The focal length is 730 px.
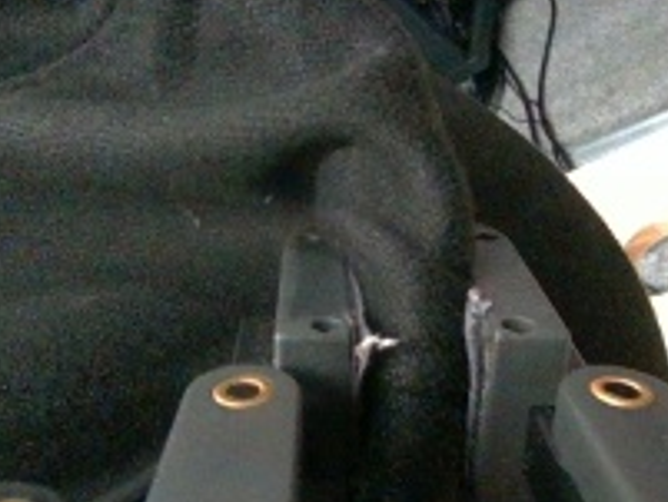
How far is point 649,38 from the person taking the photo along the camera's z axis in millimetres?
1469

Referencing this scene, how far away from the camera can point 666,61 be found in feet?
4.586

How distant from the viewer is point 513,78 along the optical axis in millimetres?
1758

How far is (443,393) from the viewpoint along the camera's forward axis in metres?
0.082

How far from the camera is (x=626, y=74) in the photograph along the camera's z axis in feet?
4.804

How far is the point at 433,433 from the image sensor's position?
0.082 metres

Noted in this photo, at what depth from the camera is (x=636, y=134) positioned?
1362 mm

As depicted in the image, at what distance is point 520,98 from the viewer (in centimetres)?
169.8
